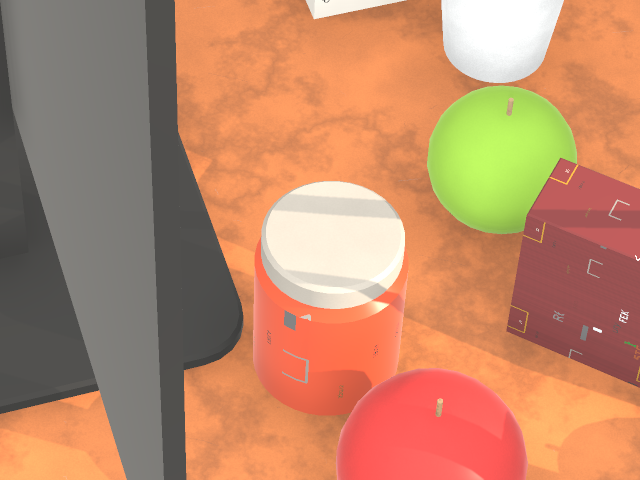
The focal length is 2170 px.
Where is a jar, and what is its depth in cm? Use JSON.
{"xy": [328, 296], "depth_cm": 93.3}
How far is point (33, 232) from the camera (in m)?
1.06
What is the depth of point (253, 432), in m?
1.00
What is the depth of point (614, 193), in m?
0.98
